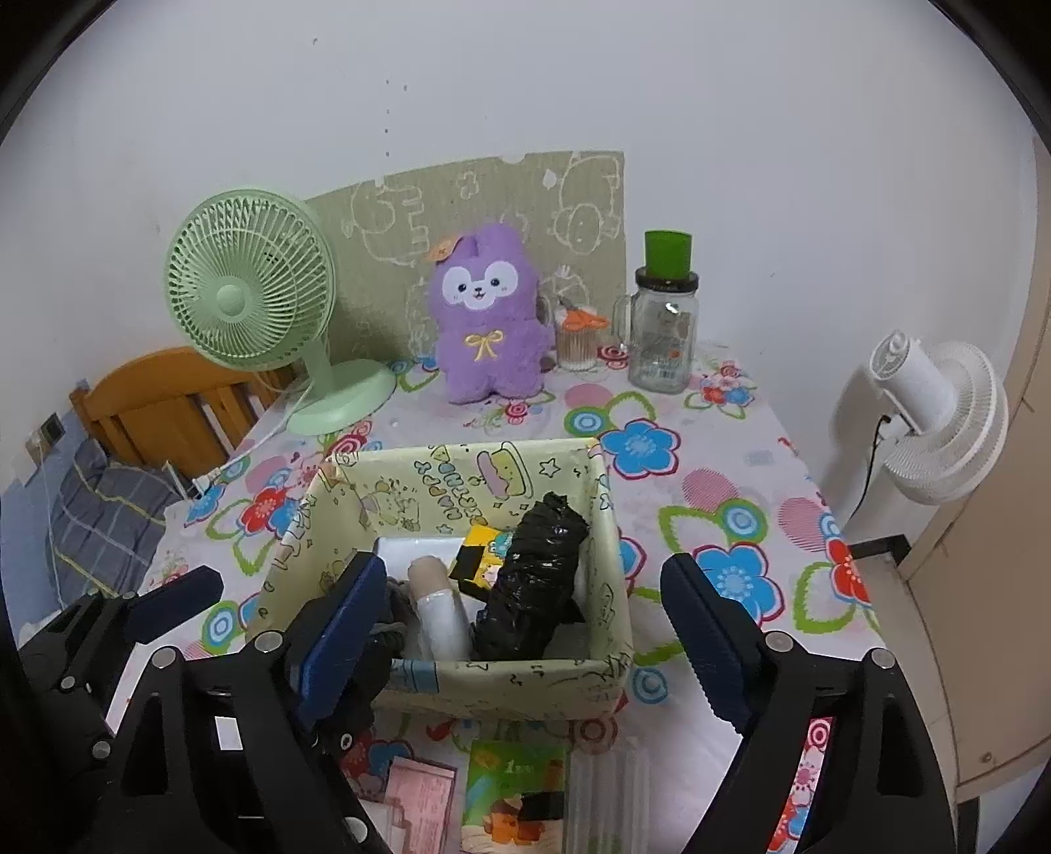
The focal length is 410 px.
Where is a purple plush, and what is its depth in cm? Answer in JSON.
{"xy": [494, 342], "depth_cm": 44.2}
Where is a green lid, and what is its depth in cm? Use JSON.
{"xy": [665, 247], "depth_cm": 36.0}
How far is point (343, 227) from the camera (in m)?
0.469
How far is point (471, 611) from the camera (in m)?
0.267
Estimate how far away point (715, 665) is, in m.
0.074
